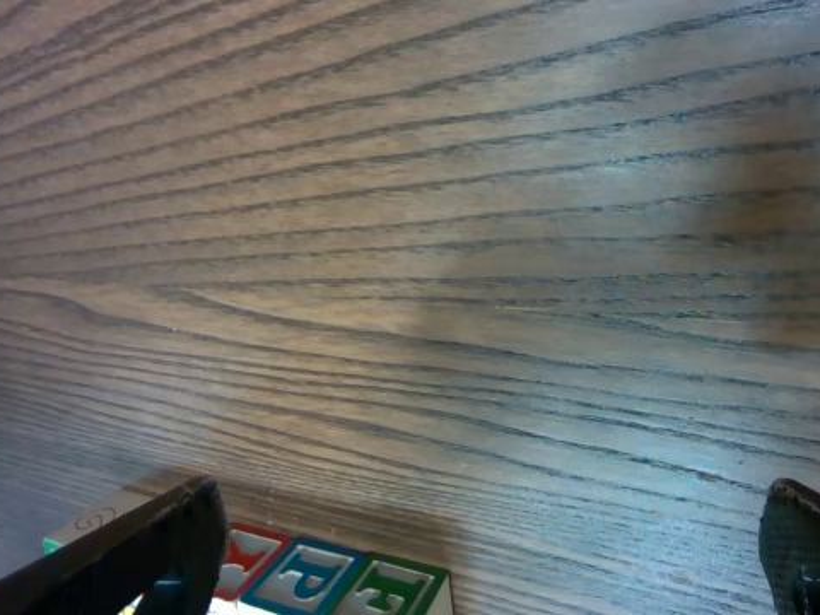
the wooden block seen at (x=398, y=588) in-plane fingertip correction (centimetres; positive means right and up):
(-2.8, -7.7)
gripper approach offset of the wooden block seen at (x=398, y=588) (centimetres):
4.5
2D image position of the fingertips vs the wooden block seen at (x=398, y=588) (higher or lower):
higher
